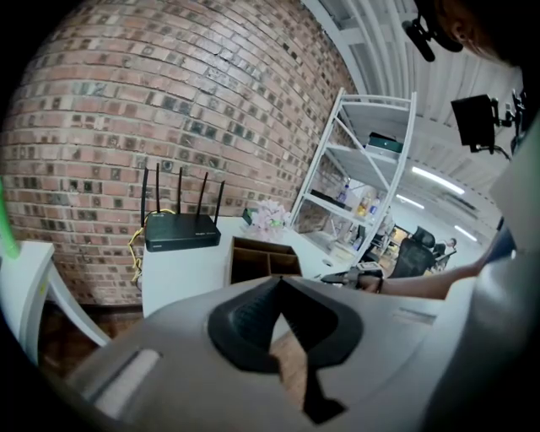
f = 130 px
Farther one, the surface at (199, 123) or the surface at (240, 217)?
the surface at (240, 217)
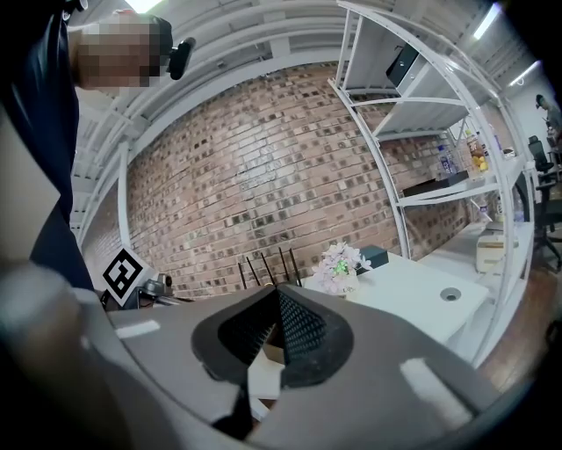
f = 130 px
Farther one, the surface at (398, 260) or the surface at (293, 172)?
the surface at (293, 172)
